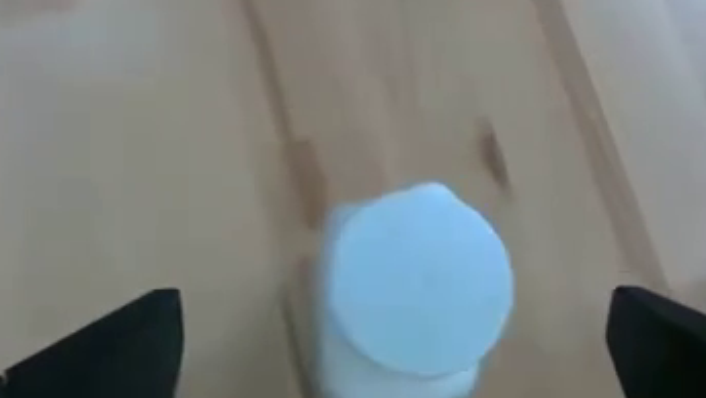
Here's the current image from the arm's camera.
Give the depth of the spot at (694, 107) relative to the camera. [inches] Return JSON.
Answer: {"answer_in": 10.1}
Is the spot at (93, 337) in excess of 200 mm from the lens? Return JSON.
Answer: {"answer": false}
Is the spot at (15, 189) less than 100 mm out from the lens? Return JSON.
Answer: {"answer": false}
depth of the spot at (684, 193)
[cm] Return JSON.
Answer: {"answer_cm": 24.4}
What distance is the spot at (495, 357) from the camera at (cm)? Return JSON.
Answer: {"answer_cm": 21.6}
